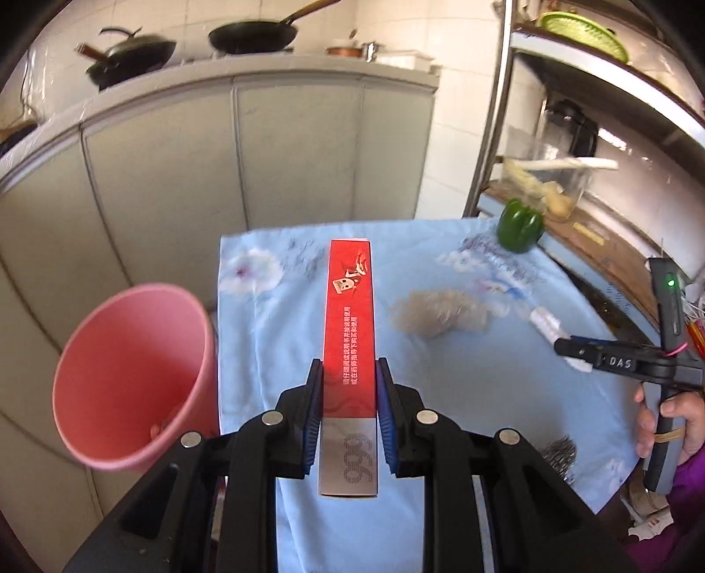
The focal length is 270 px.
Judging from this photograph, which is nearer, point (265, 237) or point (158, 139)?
point (265, 237)

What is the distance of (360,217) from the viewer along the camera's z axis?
102.1 centimetres

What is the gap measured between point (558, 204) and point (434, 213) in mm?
720

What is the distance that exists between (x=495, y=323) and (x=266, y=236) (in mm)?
309

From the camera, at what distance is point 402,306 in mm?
247

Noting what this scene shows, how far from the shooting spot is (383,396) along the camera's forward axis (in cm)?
9.7

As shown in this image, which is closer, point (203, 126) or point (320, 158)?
point (203, 126)

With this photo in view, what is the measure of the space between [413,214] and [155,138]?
3.578 feet

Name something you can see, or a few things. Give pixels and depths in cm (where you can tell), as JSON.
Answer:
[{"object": "steel scourer", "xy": [558, 454], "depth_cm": 12.9}, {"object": "pink bin", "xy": [132, 384], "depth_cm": 28.5}, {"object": "clear container", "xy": [551, 176]}]

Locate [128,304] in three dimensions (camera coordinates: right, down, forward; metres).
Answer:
(-0.282, 0.007, 0.260)

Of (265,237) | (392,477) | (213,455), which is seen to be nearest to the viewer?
(213,455)

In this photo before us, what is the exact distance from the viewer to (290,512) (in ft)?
0.442

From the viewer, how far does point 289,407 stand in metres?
0.087

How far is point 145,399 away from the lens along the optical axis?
12.12 inches

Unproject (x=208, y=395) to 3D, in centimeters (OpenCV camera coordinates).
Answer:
(-11.9, 8.0, 19.5)

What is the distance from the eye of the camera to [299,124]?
638 millimetres

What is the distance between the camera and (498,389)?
219 mm

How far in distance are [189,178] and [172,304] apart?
458 millimetres
